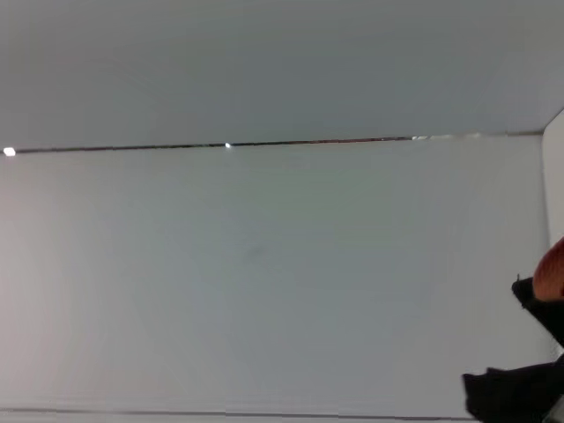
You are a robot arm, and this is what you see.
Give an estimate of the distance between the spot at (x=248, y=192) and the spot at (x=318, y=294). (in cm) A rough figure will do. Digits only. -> 18
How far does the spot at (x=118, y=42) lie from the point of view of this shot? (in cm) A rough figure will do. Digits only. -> 56
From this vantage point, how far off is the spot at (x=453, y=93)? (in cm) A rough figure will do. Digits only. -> 67
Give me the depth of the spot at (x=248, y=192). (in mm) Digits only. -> 801
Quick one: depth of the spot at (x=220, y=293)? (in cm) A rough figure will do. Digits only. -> 77
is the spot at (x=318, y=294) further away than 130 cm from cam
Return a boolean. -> false
